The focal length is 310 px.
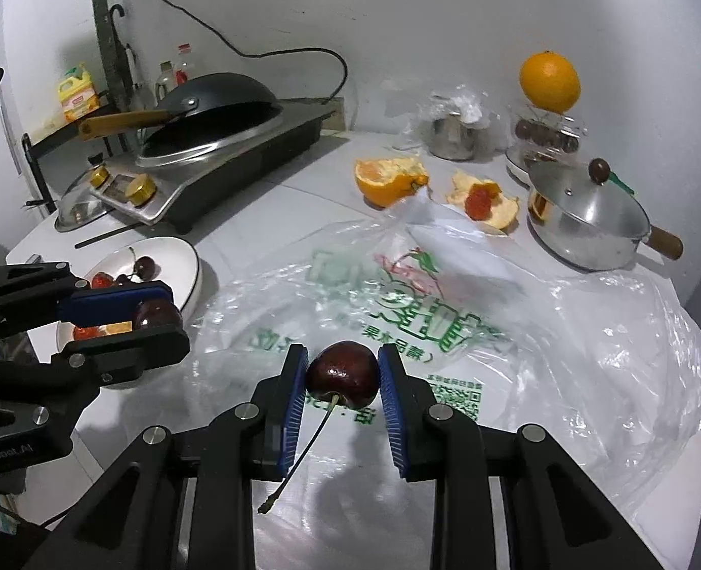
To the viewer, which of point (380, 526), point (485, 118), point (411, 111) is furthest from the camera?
point (411, 111)

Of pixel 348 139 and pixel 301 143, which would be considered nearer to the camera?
pixel 301 143

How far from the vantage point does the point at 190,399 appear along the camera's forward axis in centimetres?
20.4

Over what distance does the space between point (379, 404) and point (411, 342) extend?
0.058m

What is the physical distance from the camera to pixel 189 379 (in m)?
0.215

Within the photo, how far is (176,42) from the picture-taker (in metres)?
0.600

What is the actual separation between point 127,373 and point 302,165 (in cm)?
46.9

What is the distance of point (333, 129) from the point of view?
2.091 feet

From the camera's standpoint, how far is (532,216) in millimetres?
313

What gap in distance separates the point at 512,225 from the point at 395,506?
1.069ft

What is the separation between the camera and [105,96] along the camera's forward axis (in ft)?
2.268

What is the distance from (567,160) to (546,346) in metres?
0.331

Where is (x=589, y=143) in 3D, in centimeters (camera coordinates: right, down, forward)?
(45.5, -25.8, 41.4)

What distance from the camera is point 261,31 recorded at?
527 mm

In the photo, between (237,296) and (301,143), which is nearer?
(237,296)

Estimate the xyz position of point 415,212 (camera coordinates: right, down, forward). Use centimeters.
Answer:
(4.4, -4.9, 20.6)

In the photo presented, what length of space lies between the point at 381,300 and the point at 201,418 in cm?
17.6

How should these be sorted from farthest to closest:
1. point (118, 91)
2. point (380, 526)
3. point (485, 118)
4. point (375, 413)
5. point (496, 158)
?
point (118, 91), point (496, 158), point (485, 118), point (375, 413), point (380, 526)

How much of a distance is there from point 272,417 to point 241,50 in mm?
830

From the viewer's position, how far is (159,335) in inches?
4.15

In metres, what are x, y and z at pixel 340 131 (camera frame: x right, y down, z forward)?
(-0.020, -0.338, 0.631)

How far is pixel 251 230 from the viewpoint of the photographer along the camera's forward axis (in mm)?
365

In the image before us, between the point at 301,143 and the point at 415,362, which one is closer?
the point at 415,362
